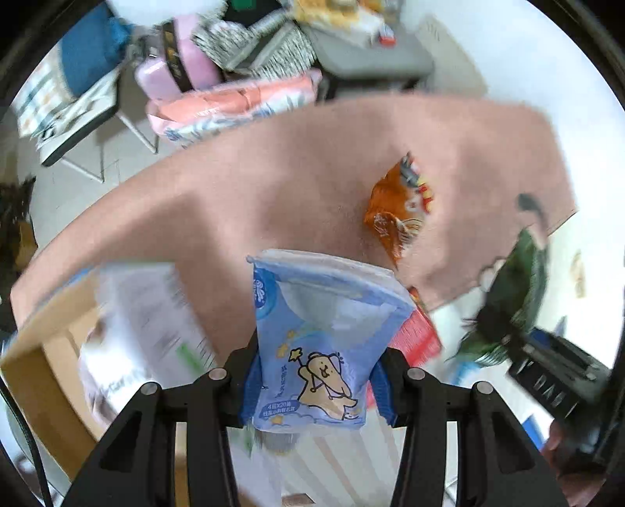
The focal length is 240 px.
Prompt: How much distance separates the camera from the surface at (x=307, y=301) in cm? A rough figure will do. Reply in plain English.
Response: Close to 9cm.

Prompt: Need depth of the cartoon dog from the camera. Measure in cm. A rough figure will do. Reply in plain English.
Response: That's 9cm.

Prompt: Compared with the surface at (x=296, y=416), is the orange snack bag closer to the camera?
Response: no

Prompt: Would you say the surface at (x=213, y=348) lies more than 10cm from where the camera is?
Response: yes

